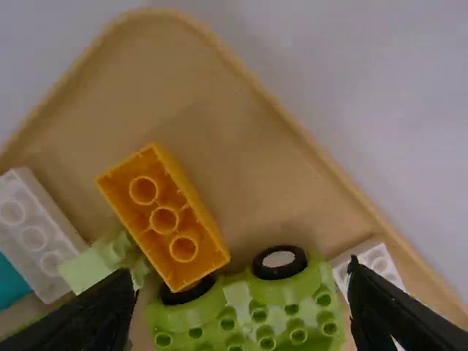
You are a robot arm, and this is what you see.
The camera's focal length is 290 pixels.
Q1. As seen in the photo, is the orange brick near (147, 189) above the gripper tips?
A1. Yes.

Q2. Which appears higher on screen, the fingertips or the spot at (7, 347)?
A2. The fingertips.

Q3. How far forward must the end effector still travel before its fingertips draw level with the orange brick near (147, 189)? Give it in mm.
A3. 45 mm.

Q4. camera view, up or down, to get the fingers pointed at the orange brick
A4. Up.

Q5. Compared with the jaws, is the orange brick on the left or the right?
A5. Left.

